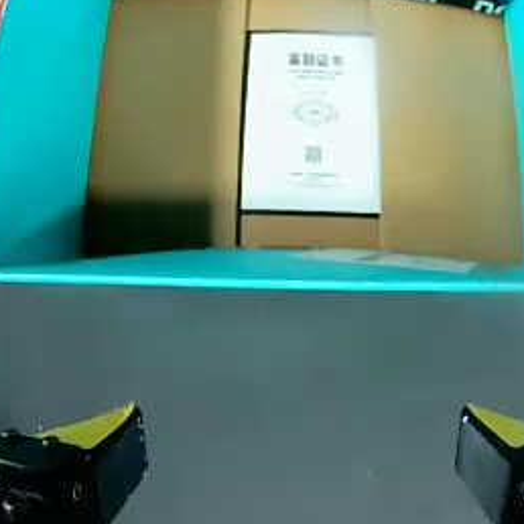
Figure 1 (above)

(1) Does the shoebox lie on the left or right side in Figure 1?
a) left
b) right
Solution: a) left
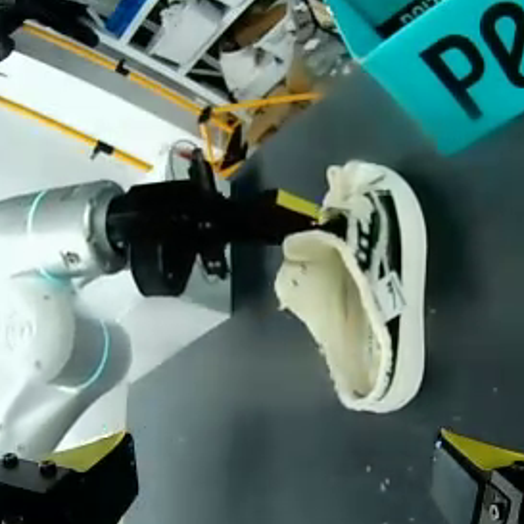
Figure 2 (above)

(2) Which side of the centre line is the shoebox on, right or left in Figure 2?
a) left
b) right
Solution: b) right
